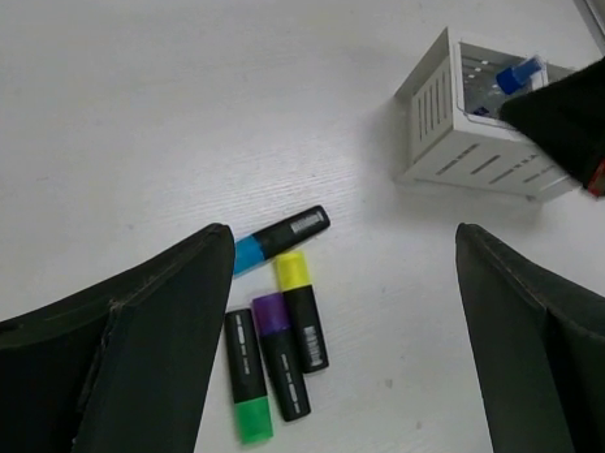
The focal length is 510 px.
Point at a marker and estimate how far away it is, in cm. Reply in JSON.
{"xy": [271, 310], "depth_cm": 43.4}
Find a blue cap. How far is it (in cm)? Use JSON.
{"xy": [513, 78], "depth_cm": 47.4}
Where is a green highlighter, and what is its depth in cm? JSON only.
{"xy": [247, 379], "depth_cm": 40.9}
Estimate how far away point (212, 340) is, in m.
0.127
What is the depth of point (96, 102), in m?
0.461
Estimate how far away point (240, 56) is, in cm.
52.4
